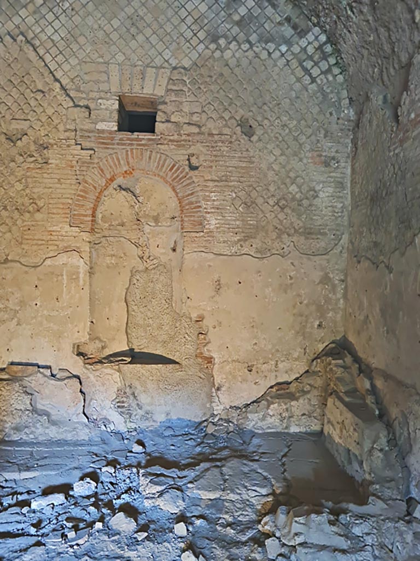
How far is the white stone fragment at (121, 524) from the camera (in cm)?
258.8
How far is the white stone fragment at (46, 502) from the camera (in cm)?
277.0
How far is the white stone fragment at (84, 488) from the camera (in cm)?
291.0
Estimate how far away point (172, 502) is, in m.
2.779
